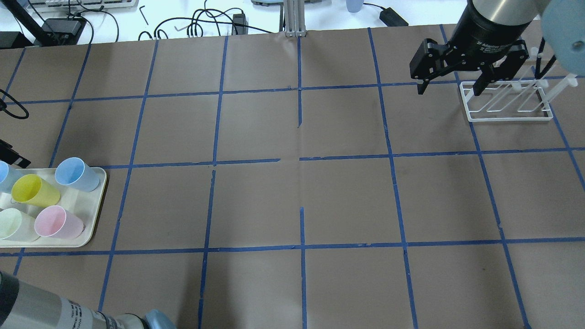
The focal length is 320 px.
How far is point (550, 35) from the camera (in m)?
0.261
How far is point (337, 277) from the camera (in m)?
0.750
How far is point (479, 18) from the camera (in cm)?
38.0
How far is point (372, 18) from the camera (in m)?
1.193
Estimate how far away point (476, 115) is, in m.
0.908
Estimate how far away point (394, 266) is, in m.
0.754
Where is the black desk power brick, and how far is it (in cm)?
(387, 15), 116.6 cm
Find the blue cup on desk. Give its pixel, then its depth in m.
(353, 6), 1.182 m
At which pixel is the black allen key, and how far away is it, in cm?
(142, 7), 128.9 cm
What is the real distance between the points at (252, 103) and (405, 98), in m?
0.455
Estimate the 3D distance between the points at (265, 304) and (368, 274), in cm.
25.0
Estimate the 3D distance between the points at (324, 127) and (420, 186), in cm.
30.5
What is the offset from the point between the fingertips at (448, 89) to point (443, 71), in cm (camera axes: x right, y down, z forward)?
-3.9, -1.2, -6.7
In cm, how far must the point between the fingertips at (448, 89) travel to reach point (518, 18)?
18.7
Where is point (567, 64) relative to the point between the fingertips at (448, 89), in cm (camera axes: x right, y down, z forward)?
-4.3, 4.7, -28.5
